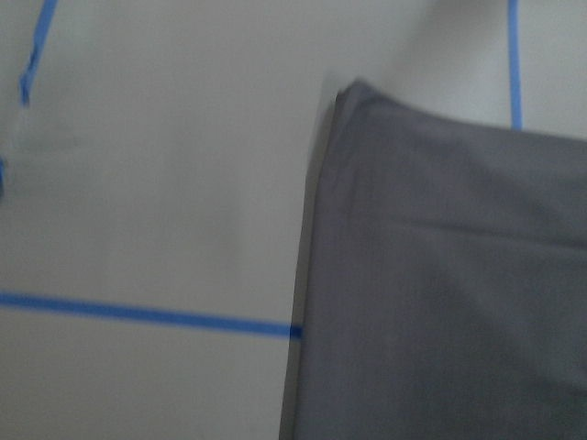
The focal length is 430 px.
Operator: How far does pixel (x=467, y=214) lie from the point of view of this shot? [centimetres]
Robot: 31.7
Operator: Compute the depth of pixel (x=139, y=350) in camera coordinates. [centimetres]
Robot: 26.3
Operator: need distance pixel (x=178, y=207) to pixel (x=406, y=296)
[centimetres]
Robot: 16.7
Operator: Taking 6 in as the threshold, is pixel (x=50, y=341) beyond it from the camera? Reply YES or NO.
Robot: YES
